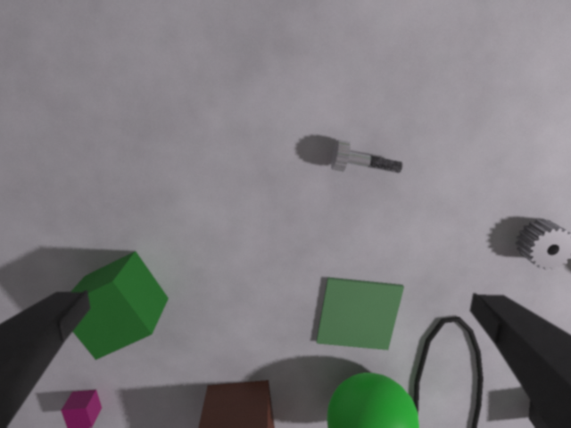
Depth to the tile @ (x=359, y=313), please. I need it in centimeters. 30.9 centimeters.
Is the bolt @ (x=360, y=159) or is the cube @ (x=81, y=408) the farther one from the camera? The more distant is the cube.
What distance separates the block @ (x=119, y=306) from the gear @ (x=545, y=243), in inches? I get 11.0 inches.
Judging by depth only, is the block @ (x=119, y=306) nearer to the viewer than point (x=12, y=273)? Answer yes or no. Yes
